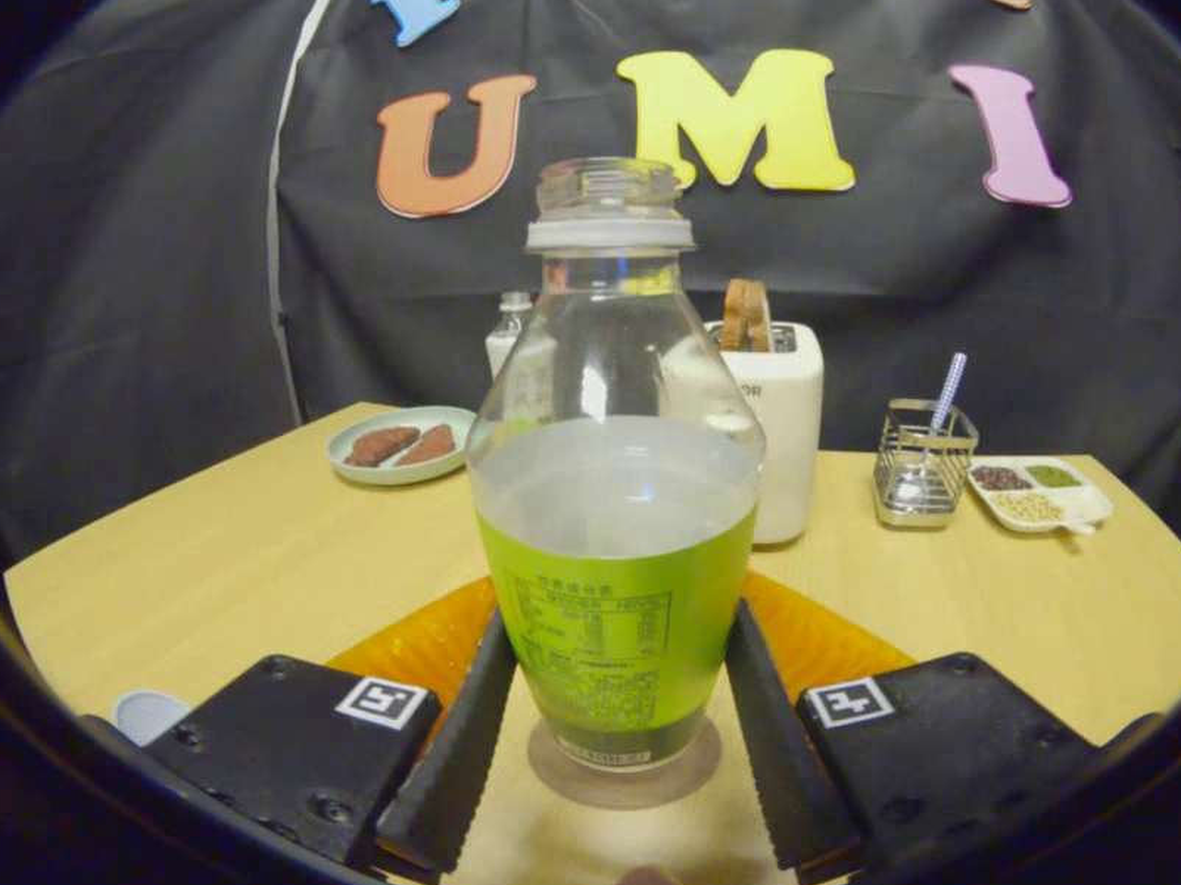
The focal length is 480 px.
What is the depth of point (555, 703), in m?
0.103
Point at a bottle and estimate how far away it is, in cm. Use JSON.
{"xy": [616, 438], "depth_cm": 8.5}
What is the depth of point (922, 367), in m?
0.568
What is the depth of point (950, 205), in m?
0.483
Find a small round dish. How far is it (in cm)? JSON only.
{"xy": [386, 474], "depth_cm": 43.3}
